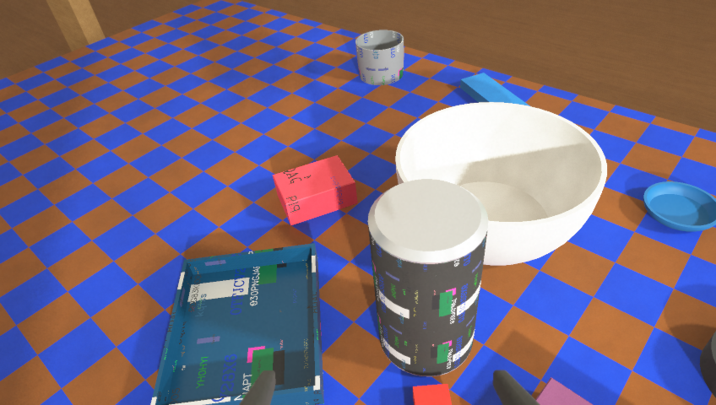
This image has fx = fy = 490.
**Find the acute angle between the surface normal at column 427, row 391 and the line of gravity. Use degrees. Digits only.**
0

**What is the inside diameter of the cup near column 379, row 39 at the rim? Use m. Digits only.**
0.06

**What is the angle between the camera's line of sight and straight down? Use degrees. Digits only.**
48

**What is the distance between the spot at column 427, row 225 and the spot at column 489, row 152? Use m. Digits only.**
0.22

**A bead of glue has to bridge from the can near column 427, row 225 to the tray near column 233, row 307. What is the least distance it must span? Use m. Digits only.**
0.04

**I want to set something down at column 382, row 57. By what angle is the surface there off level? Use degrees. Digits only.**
89

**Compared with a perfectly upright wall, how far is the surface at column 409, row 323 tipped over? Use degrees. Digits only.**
0

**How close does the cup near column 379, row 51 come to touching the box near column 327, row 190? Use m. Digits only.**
0.19

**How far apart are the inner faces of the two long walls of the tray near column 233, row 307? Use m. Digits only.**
0.10

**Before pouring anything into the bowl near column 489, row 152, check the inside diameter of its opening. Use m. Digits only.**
0.15

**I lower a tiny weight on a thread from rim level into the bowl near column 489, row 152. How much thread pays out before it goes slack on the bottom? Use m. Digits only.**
0.07

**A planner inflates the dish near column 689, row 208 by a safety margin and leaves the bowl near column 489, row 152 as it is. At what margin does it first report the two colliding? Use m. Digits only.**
0.06

